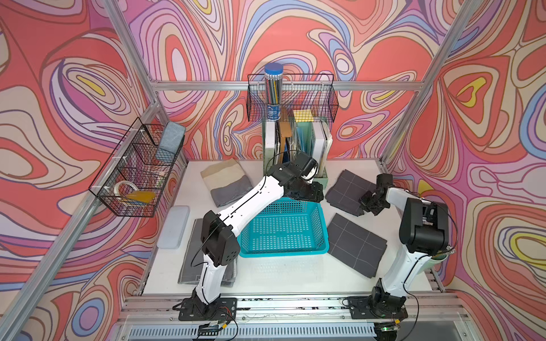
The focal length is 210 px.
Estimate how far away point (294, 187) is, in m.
0.605
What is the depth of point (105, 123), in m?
0.680
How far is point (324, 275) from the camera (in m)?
0.838
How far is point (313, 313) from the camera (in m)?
0.746
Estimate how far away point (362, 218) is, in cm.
98.3
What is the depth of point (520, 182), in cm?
56.7
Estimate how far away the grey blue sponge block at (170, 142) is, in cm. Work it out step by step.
True size ≈ 15.4 cm
Opposite edges: (165, 160), (176, 123)
Size in pixels = √((176 - 165)² + (160 - 123)²) = 39 px
Depth = focal length × true size / size in pixels = 210 × 15.4 / 39 = 82.9 cm
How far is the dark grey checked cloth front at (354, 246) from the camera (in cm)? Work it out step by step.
True size ≈ 17.9 cm
Opposite edges: (345, 263), (363, 228)
Size in pixels = √((363 - 345)² + (263 - 228)²) = 39 px
Depth = focal length × true size / size in pixels = 210 × 17.9 / 39 = 96.4 cm
